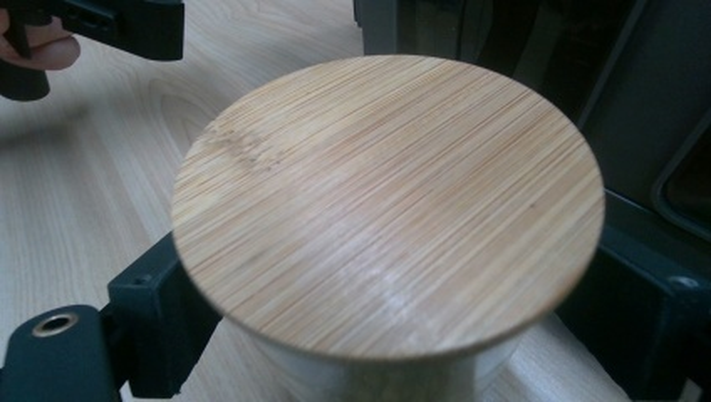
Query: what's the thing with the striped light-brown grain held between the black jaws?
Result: It's a container with a wooden lid, probably a jar.
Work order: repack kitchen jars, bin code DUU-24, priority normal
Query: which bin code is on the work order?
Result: The bin code is DUU-24.
Query: am i right that the point at (44, 307) is further from camera than the round bamboo lid near (386, 201)
Answer yes or no.
Result: Yes.
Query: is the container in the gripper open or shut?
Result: It's shut, with its lid on.
Query: Determine whether the point at (483, 79) is positioned at a distance of less than 1.8 in from the camera. Answer yes or no.
Result: No.
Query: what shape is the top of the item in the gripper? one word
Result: Round
Query: How far from the camera would you say the point at (597, 365) is? Reply in plain English.
Result: The camera is 5.1 in from the point at (597, 365).
